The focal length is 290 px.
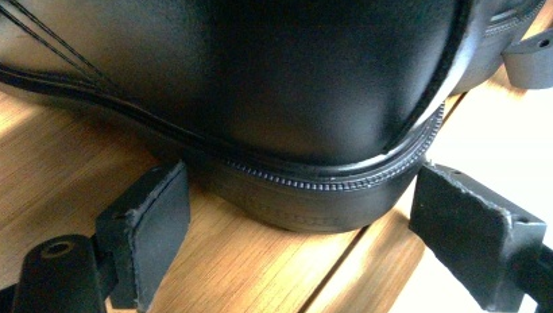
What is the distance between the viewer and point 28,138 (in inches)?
5.14

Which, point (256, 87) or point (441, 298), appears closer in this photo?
point (256, 87)

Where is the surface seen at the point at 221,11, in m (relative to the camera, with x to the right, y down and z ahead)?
(-0.010, -0.028, 0.055)

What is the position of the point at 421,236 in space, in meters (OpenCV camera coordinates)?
(0.044, 0.024, 0.088)

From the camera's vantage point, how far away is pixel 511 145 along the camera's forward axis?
12.7 cm

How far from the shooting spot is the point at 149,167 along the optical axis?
0.12m

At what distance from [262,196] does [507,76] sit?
124 millimetres

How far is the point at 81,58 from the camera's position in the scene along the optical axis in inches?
3.52

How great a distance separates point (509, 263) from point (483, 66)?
95 mm

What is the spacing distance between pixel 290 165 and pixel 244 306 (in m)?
0.06

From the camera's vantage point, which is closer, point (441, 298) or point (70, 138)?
point (441, 298)

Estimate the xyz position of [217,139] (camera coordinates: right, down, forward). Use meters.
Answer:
(-0.016, -0.005, 0.078)

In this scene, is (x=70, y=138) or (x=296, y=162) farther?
(x=70, y=138)

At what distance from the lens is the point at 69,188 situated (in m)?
0.12

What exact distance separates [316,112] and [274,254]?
0.06m

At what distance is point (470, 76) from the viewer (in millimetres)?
126

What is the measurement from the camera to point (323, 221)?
8.3 cm

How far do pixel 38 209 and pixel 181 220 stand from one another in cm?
7.2

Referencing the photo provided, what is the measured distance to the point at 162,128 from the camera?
0.279ft

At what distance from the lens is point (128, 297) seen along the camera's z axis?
0.07 m

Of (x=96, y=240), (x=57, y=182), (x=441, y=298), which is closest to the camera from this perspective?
(x=96, y=240)

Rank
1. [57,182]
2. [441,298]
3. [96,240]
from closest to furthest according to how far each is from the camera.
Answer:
[96,240] → [441,298] → [57,182]
